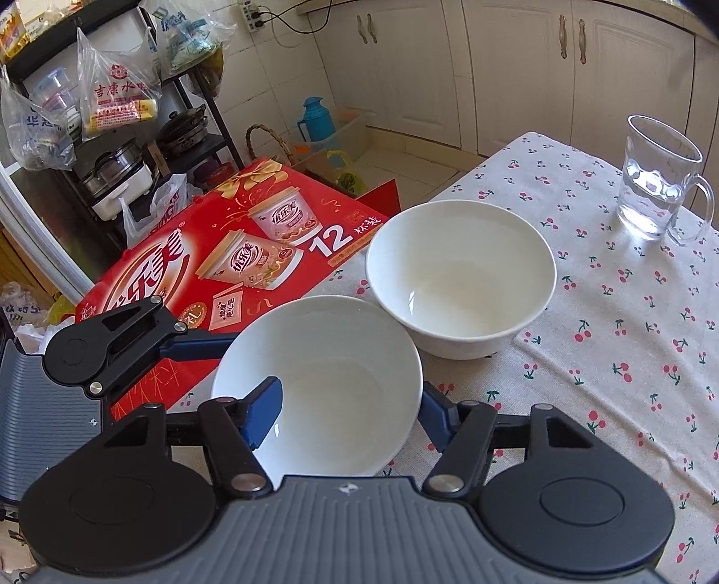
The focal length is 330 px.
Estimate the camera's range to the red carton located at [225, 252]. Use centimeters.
~38 centimeters.
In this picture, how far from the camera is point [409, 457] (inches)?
~7 inches.
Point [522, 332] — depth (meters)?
~0.20 meters.
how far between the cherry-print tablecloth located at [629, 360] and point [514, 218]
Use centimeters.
~13 centimeters.
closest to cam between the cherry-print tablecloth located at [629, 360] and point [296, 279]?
The cherry-print tablecloth located at [629, 360].
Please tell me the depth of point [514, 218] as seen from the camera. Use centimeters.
~19 centimeters.
